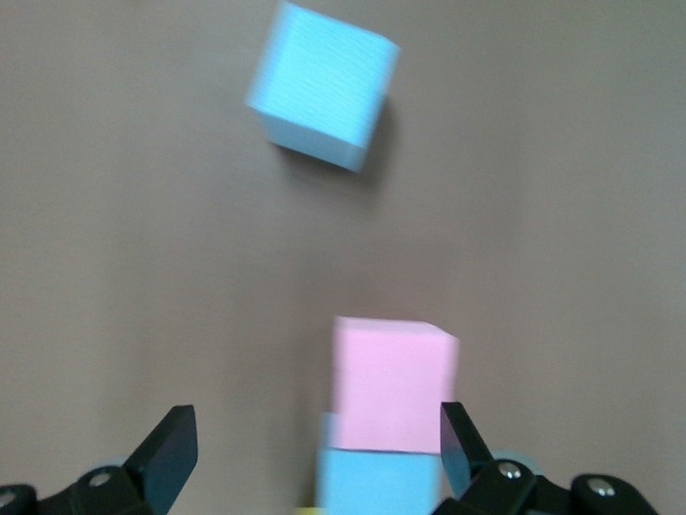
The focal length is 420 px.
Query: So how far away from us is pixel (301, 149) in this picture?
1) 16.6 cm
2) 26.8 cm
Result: 2
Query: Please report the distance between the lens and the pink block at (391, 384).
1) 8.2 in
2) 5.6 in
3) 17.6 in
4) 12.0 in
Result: 1
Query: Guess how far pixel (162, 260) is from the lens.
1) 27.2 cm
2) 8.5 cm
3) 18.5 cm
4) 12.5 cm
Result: 1
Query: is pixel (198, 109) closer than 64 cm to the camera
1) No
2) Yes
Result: 2
